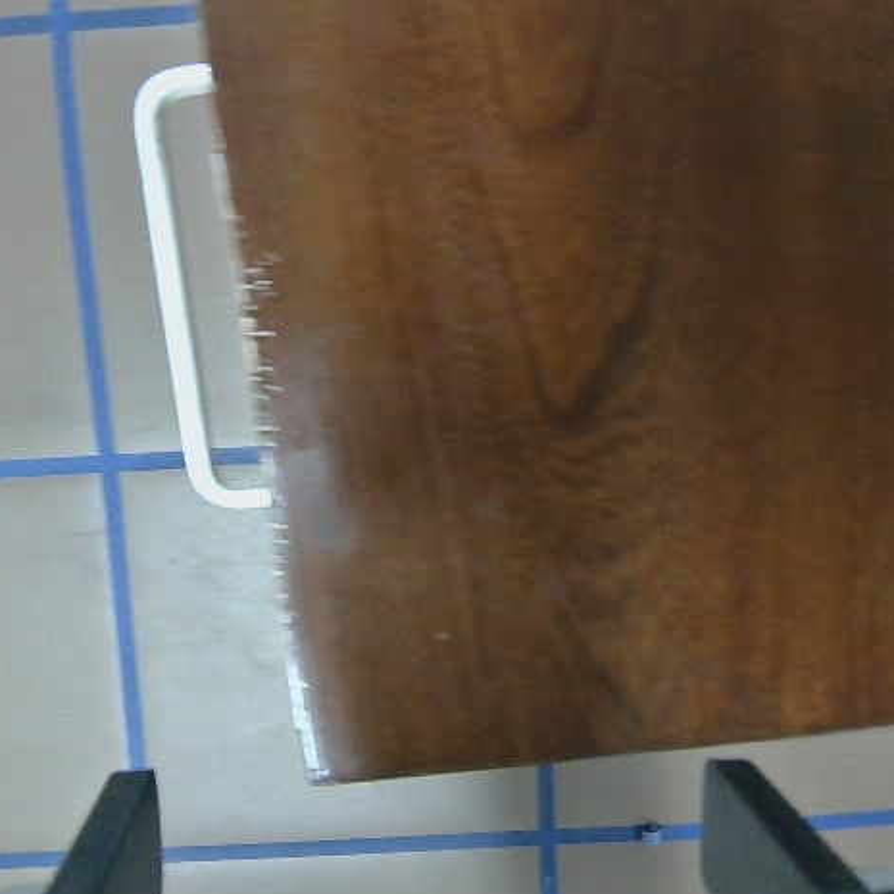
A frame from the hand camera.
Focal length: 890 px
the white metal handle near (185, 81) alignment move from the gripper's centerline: 3.0 inches left, 7.1 inches up
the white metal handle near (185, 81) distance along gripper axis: 7.5 inches
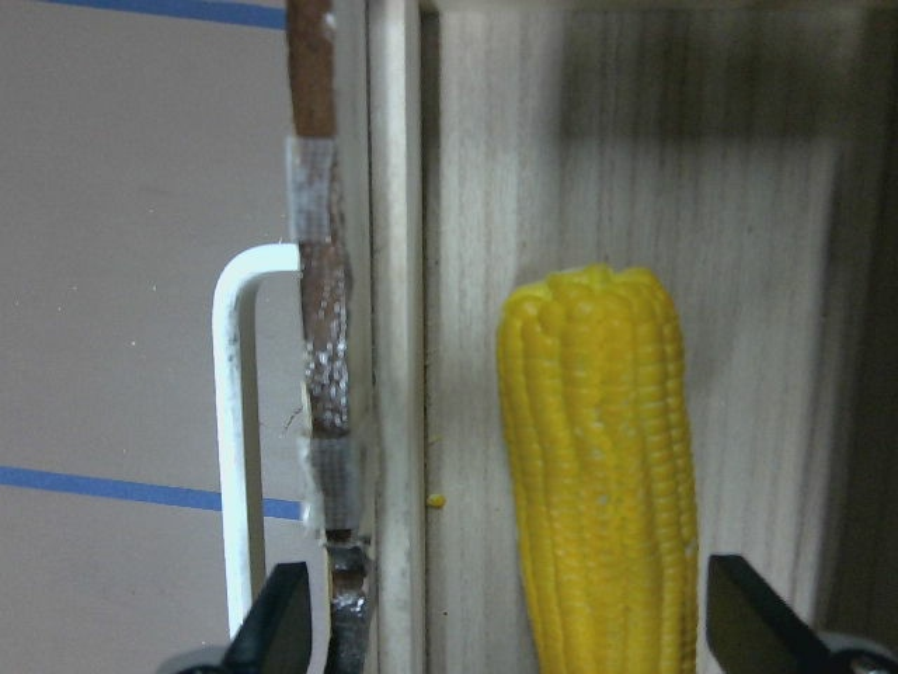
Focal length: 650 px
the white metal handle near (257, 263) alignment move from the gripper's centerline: 2.5 inches left, 3.0 inches up
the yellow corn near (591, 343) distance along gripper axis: 0.6 inches
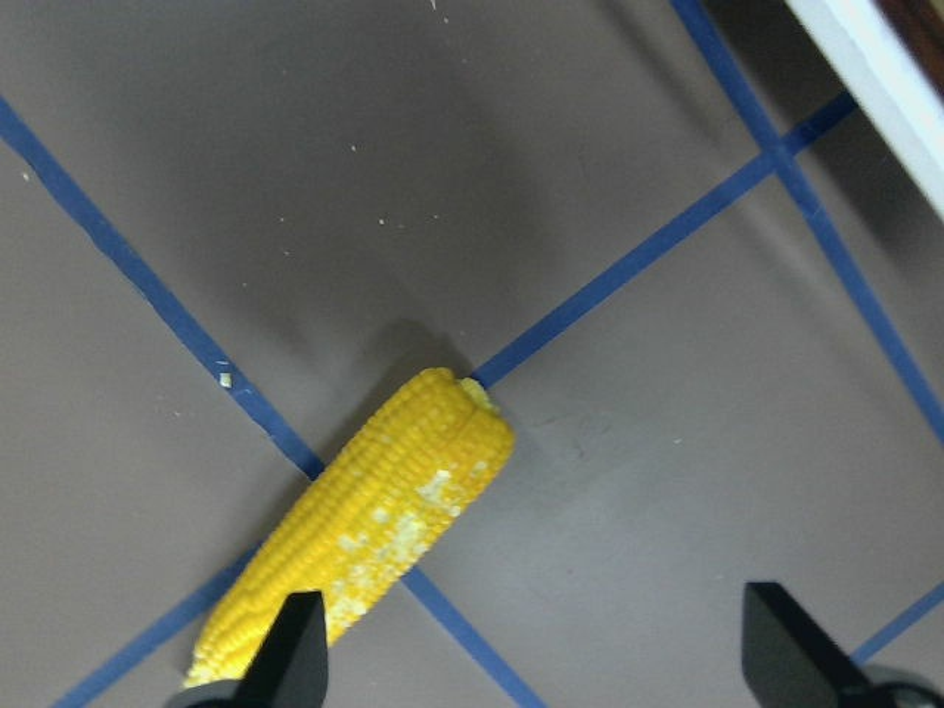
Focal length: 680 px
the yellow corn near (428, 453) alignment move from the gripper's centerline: 1.2 inches left, 0.4 inches up
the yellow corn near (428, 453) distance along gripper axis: 3.7 inches
